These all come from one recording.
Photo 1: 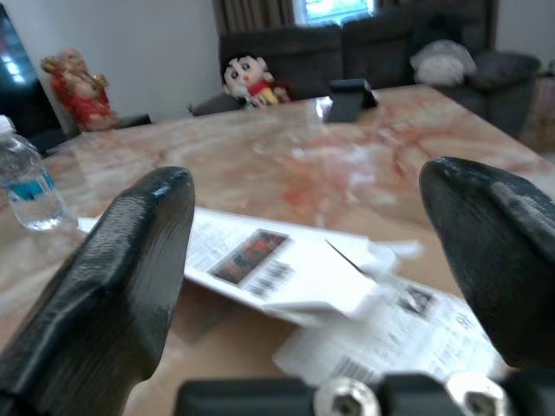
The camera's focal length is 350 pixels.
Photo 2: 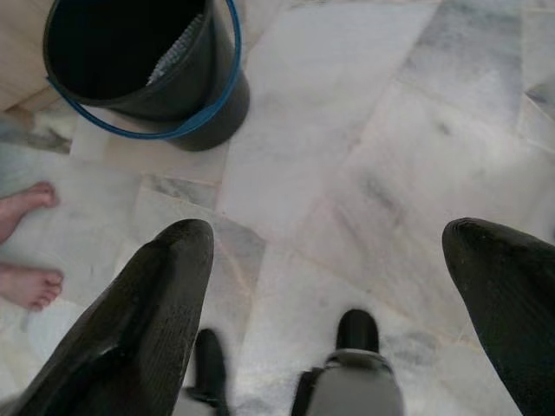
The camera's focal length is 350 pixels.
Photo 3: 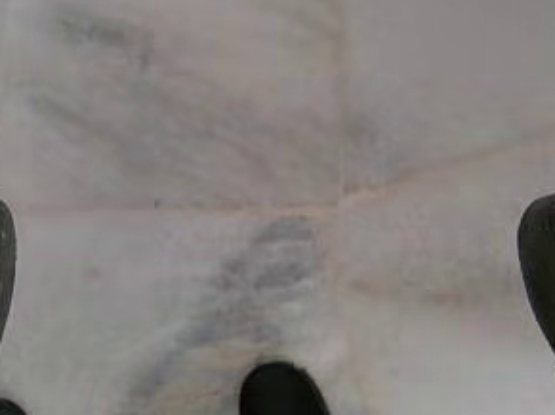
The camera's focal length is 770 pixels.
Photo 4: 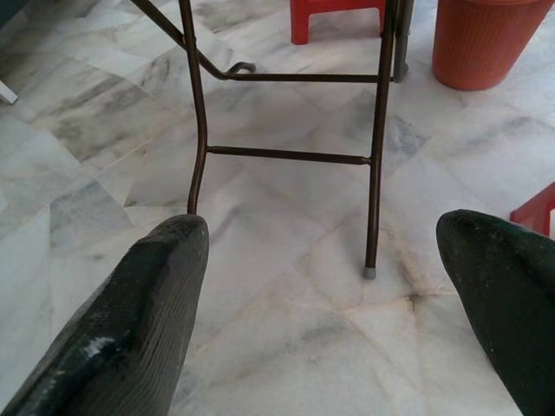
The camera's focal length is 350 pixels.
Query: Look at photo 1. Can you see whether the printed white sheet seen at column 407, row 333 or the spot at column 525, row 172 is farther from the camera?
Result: The spot at column 525, row 172.
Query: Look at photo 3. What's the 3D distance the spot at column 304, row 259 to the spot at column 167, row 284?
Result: 11.9 cm.
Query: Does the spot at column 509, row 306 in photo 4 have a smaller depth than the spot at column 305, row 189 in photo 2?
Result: Yes.
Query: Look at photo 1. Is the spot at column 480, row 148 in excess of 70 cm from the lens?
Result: No.
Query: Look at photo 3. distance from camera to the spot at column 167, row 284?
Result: 66.8 cm.
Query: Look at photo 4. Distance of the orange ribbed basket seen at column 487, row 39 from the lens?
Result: 82.4 cm.
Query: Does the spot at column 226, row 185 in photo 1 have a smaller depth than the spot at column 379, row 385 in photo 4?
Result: Yes.
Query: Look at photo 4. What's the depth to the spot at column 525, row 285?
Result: 6.6 cm.
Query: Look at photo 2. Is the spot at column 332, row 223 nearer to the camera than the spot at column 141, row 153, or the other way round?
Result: The spot at column 332, row 223.
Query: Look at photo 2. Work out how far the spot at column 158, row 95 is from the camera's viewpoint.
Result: 49.1 cm.
